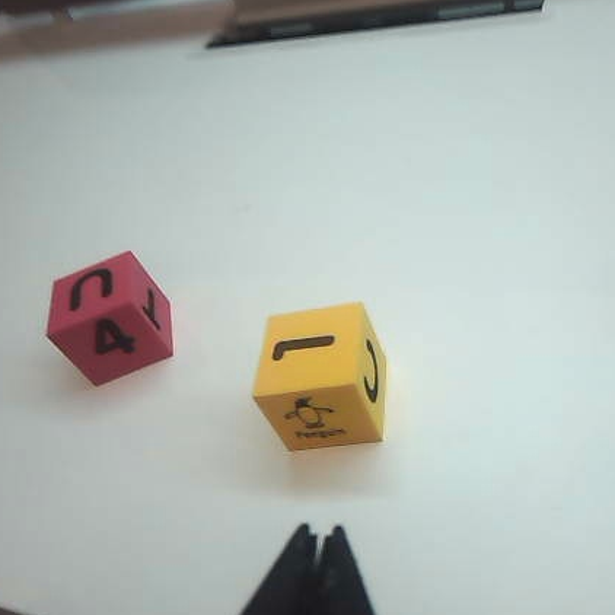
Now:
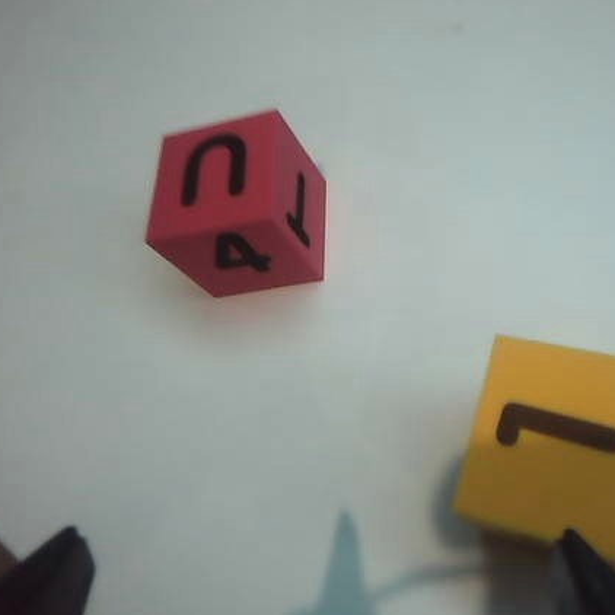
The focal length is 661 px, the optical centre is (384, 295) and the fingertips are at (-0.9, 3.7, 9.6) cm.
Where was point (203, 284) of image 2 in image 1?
[87, 375]
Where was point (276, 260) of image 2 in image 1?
[138, 340]
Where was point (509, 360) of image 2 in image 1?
[275, 325]
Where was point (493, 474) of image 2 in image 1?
[272, 373]
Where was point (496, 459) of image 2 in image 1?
[273, 367]
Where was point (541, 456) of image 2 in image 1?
[295, 359]
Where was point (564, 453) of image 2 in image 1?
[306, 353]
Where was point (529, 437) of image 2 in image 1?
[289, 353]
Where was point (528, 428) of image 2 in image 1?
[288, 349]
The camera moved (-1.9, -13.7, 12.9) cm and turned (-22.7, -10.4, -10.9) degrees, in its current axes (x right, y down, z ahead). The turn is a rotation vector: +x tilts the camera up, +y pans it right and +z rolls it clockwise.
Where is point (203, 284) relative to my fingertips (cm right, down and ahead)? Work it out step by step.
In image 1: (87, 375)
Lens distortion: small
Corrected for the turn = (87, 375) rotated by (22.7, 10.4, 10.9) degrees = (228, 66)
Parallax in y = 66 − 284 = -218 px
Pixels from centre = 66 − 295 = -229 px
Depth = (focal length × move down − pixels from centre × move ahead) / parallax = (661 × (-13.7) − (-229) × 12.9) / (-218) = (-9055.7 − (-2954.1)) / (-218) = -6101.6 / (-218) = 28.0 cm
Right of the camera = (x − centre x) × depth / focal length = (203 − 384) × 28.0 / 661 = -7.7 cm
Down from the camera = (y − centre y) × depth / focal length = (284 − 295) × 28.0 / 661 = -0.5 cm
From the fingertips = (right, down, depth) − fingertips = (-7.7, -0.5, 28.0) − (-0.9, 3.7, 9.6) = (-6.8, -4.2, 18.4) cm
Would the fingertips close on that exact spot? no
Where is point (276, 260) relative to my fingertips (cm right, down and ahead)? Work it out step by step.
In image 1: (138, 340)
Lens distortion: small
Corrected for the turn = (138, 340) rotated by (22.7, 10.4, 10.9) degrees = (278, 37)
Parallax in y = 37 − 260 = -223 px
Pixels from centre = 37 − 295 = -258 px
Depth = (focal length × move down − pixels from centre × move ahead) / parallax = (661 × (-13.7) − (-258) × 12.9) / (-223) = (-9055.7 − (-3328.2)) / (-223) = -5727.5 / (-223) = 25.7 cm
Right of the camera = (x − centre x) × depth / focal length = (276 − 384) × 25.7 / 661 = -4.2 cm
Down from the camera = (y − centre y) × depth / focal length = (260 − 295) × 25.7 / 661 = -1.4 cm
From the fingertips = (right, down, depth) − fingertips = (-4.2, -1.4, 25.7) − (-0.9, 3.7, 9.6) = (-3.3, -5.1, 16.1) cm
Would the fingertips close on that exact spot? no
